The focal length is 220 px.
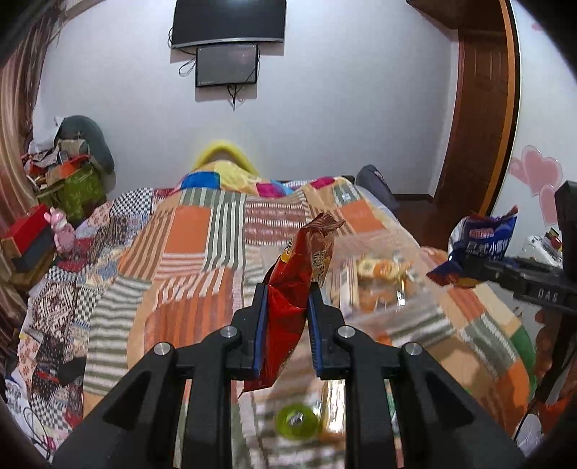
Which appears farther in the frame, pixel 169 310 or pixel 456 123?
pixel 456 123

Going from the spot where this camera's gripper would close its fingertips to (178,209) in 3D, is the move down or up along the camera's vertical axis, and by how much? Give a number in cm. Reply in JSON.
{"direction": "up", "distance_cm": 10.6}

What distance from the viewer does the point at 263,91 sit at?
125.6 cm

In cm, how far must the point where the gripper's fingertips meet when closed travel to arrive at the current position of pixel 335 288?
20.4

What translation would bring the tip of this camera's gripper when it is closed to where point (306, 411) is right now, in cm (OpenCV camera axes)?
(1.8, 14.2, 3.7)

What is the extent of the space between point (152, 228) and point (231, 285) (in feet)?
1.212

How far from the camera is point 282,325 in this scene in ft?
0.334

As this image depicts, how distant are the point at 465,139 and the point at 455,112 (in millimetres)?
302

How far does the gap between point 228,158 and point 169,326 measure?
1367mm

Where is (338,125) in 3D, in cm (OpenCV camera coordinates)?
(37.6, -81.3, 150.0)

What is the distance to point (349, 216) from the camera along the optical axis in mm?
696

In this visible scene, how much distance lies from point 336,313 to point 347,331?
1.4cm

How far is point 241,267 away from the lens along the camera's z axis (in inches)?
18.24

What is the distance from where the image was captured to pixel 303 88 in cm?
129.6

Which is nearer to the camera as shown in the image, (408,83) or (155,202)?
(155,202)

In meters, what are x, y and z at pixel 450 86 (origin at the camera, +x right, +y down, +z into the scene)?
(1.612, -1.461, 1.386)

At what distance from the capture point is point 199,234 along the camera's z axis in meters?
0.568

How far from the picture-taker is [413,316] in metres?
0.288

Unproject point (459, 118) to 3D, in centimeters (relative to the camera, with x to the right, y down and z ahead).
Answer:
(164.6, -110.4, 144.0)

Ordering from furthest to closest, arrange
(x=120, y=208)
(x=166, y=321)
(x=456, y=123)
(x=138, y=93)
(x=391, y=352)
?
(x=456, y=123), (x=138, y=93), (x=120, y=208), (x=166, y=321), (x=391, y=352)

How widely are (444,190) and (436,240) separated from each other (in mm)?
711

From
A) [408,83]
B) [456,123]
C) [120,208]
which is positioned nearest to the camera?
[120,208]

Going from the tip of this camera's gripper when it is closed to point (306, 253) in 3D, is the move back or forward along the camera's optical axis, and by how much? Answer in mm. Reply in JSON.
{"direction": "back", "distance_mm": 26}

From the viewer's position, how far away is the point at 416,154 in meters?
1.784

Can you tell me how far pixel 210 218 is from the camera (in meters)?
0.613

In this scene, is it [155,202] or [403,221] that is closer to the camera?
[155,202]

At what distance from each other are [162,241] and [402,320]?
0.574 metres
